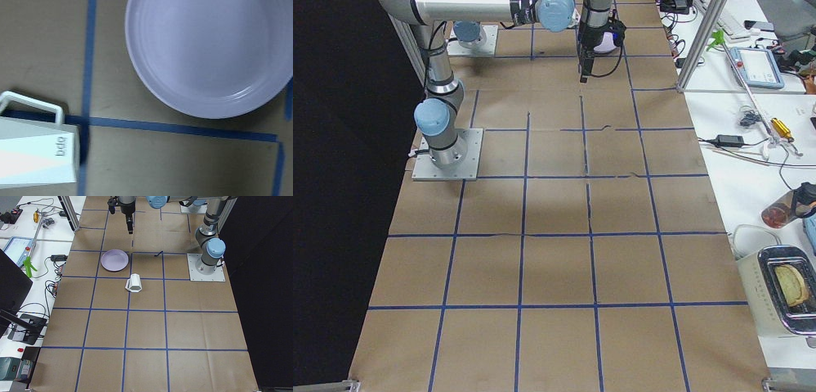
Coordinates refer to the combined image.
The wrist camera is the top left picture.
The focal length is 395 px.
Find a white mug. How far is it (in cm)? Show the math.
Location: (19, 160)
Opposite edges: (16, 92), (24, 186)
Size in pixels = sqrt((24 - 16)^2 + (186 - 92)^2) = 94 px
Physical size: about 10.7 cm
Depth = focal length * physical size / size in pixels = 395 * 10.7 / 94 = 45.0 cm
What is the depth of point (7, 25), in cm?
45.1
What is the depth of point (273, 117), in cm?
47.5
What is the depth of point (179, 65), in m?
0.456
